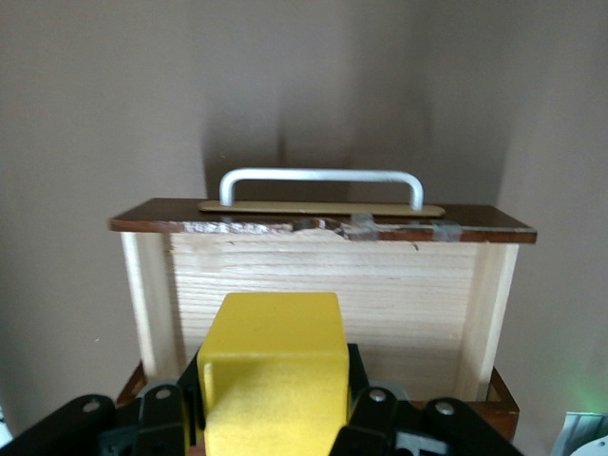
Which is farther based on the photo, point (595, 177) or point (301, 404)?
point (595, 177)

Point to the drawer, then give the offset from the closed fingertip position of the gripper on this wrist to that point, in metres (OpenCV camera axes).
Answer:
(323, 285), offset (0.028, -0.004, 0.201)

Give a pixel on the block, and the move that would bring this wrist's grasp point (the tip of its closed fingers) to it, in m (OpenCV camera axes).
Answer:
(274, 375), offset (0.000, -0.012, -0.045)

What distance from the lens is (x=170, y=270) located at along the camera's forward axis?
362 mm

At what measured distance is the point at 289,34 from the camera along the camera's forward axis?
38.6 centimetres

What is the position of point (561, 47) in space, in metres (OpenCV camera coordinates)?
(0.266, -0.190, 0.379)

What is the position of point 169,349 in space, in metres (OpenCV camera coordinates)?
(-0.141, 0.123, 0.376)

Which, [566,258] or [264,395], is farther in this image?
[566,258]

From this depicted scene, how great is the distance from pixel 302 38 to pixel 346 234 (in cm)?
23.7

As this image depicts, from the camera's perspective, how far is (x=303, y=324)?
13.4 cm

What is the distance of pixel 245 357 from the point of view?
117 mm

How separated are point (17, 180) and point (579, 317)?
0.762 metres

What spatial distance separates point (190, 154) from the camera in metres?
0.438

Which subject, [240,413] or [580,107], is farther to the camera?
[580,107]

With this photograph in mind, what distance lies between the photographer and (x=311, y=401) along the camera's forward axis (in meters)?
0.121

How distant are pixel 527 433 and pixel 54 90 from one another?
822 mm

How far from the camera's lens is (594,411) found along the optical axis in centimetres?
55.9

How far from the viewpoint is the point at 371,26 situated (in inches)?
14.95

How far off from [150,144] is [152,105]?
1.78 inches
